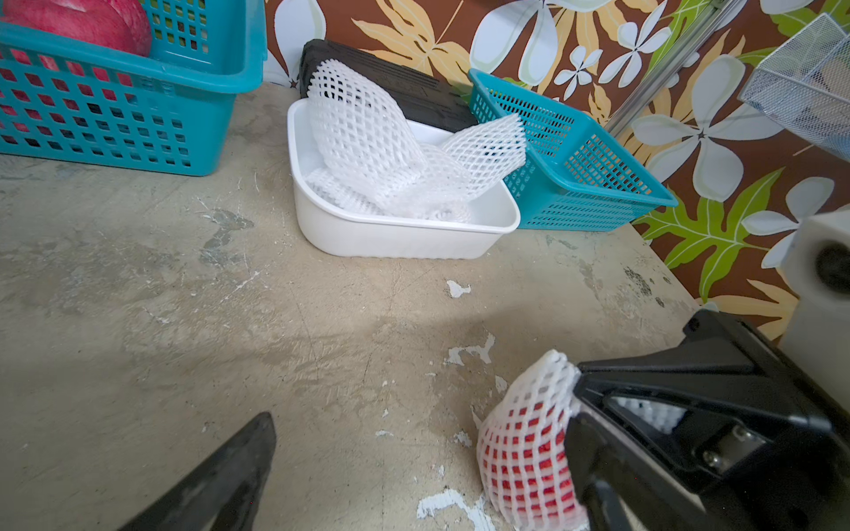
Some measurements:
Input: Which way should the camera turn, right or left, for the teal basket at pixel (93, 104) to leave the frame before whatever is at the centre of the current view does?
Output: Right
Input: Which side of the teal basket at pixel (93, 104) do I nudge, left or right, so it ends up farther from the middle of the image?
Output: Right
